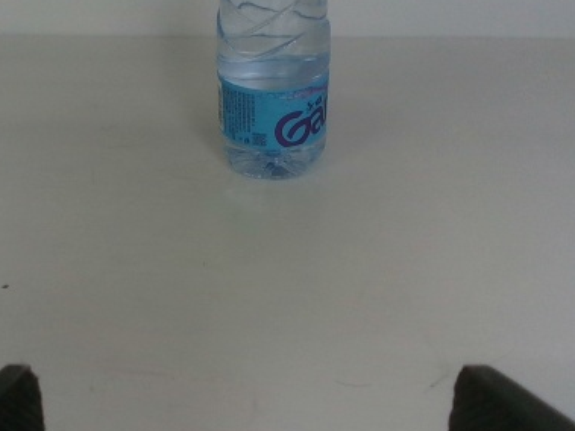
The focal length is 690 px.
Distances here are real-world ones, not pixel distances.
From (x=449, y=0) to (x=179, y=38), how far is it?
234 mm

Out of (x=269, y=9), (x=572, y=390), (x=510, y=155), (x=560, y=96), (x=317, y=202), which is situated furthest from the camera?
(x=560, y=96)

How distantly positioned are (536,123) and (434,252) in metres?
0.170

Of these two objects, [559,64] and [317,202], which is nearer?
[317,202]

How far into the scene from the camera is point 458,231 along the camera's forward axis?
1.277ft

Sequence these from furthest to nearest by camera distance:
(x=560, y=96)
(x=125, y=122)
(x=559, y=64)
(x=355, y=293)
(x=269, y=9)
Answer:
1. (x=559, y=64)
2. (x=560, y=96)
3. (x=125, y=122)
4. (x=269, y=9)
5. (x=355, y=293)

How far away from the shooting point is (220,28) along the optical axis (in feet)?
1.291

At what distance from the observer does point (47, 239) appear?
0.374 m

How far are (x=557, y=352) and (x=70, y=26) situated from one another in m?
0.497

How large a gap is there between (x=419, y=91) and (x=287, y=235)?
0.205m

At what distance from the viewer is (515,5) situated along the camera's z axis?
1.995 feet

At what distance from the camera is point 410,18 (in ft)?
2.020

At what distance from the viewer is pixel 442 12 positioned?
2.010 feet

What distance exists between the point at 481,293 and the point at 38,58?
42.2 cm

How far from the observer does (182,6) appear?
0.608 metres

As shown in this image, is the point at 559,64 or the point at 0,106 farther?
the point at 559,64

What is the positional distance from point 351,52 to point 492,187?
21.7cm

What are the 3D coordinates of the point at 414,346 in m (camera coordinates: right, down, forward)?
(0.057, 0.059, 0.317)

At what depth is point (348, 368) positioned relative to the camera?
0.305m

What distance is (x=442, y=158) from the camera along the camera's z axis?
452 mm

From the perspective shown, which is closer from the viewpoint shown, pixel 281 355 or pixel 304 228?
pixel 281 355

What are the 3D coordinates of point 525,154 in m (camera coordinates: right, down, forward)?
(0.149, -0.039, 0.456)

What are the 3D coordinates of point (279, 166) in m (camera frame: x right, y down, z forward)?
(-0.005, -0.030, 0.425)
